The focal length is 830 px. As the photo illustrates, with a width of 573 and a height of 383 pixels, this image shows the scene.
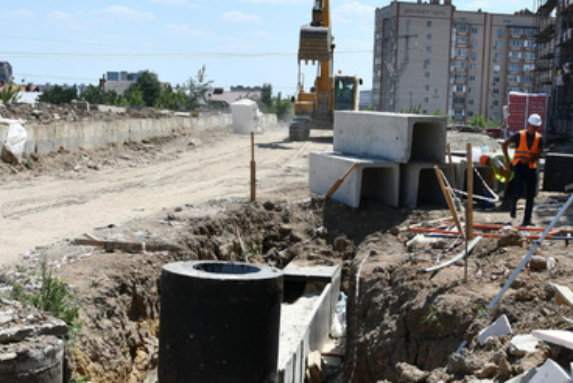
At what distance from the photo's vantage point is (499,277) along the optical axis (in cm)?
911

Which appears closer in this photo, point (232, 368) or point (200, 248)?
point (232, 368)

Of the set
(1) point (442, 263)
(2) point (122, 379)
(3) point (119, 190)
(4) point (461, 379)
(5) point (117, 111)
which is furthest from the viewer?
(5) point (117, 111)

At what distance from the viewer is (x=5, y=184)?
648 inches

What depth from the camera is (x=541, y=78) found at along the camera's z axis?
182 feet

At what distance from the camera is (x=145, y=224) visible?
11.7 meters

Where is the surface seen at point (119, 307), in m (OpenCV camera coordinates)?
(-1.63, 1.14, 8.25)

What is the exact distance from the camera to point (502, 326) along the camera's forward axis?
23.1 ft

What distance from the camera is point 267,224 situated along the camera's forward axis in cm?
1406

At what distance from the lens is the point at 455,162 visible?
600 inches

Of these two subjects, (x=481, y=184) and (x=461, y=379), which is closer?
(x=461, y=379)

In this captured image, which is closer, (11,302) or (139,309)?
(11,302)

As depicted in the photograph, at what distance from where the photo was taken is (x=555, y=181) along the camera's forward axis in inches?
689

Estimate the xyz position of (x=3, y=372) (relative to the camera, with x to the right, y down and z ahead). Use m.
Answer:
(-1.89, 1.22, 5.69)

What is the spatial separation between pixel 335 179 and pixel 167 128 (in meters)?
16.0

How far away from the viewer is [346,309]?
12.4m

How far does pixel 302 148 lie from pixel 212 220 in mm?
16871

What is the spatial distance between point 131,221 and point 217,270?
14.9 ft

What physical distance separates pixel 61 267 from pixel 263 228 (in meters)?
5.53

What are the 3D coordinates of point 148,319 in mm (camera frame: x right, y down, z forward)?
(-1484, 1391, 9065)

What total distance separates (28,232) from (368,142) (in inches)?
250

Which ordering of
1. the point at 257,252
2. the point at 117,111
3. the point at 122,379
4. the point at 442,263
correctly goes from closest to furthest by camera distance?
the point at 122,379 < the point at 442,263 < the point at 257,252 < the point at 117,111

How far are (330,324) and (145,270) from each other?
394 cm
